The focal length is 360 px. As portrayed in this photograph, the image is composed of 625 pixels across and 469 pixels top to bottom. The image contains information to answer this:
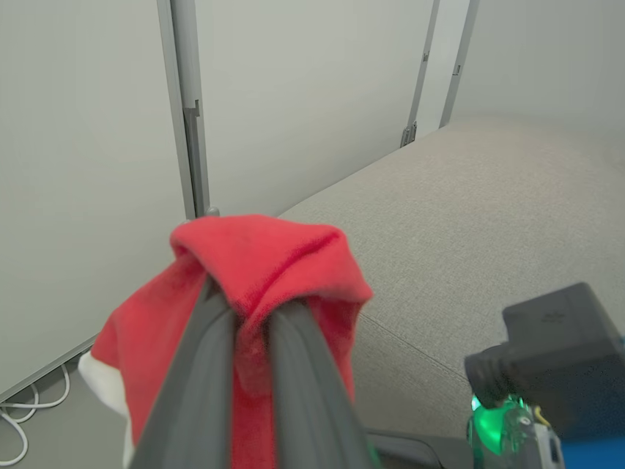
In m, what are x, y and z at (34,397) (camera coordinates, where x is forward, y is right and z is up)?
(0.657, -0.562, -0.336)

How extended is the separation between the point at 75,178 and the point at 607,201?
3.088ft

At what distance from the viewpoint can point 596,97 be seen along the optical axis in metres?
1.130

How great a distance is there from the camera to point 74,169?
548mm

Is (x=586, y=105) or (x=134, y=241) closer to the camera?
(x=134, y=241)

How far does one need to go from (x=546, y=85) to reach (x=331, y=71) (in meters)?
0.701

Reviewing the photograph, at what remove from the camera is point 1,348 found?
0.554m

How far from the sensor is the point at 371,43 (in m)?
1.104

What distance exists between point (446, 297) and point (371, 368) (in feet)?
0.424

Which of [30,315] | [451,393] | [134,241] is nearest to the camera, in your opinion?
[451,393]

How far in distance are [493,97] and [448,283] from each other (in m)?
1.076

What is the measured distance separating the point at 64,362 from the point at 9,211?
35.2cm

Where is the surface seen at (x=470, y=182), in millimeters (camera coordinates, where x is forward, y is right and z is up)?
(724, 298, 99)

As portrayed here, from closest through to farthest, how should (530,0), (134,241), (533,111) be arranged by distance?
(134,241) → (530,0) → (533,111)

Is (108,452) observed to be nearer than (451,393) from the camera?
No

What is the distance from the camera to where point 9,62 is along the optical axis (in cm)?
42.0

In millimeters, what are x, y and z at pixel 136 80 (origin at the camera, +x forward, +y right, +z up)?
(581, -305, 270)

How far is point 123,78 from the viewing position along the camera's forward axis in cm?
55.8

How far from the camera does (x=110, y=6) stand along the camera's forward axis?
500 mm

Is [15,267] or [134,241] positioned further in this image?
[134,241]

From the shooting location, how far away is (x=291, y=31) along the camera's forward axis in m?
0.822

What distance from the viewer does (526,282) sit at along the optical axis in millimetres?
501

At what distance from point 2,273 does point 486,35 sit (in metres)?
1.483
